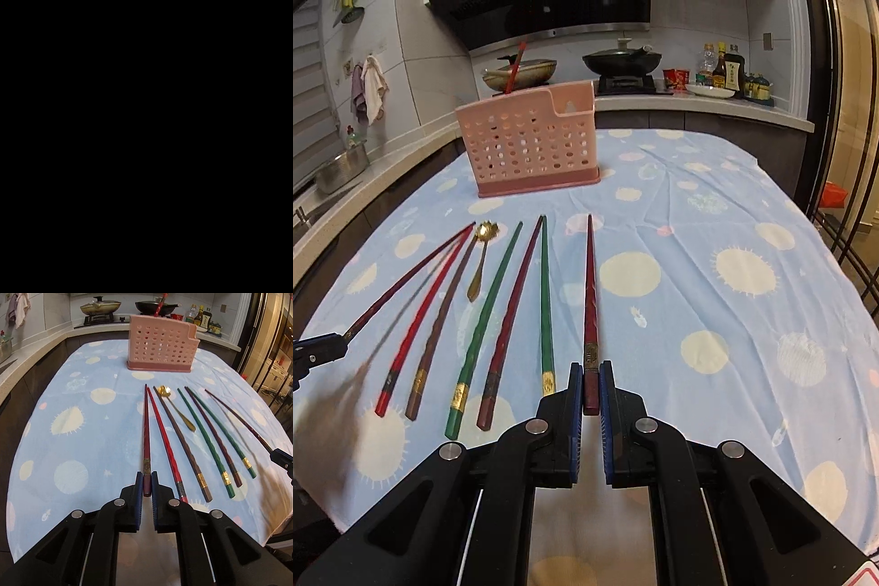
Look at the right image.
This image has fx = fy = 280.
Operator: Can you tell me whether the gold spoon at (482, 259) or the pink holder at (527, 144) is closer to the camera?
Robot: the gold spoon
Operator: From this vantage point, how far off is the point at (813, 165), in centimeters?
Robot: 73.6 cm
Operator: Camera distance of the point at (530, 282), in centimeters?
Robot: 23.8 cm
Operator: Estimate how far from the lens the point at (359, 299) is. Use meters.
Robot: 0.259 m
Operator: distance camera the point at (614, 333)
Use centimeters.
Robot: 19.3 cm
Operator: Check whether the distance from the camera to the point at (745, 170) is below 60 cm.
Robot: yes
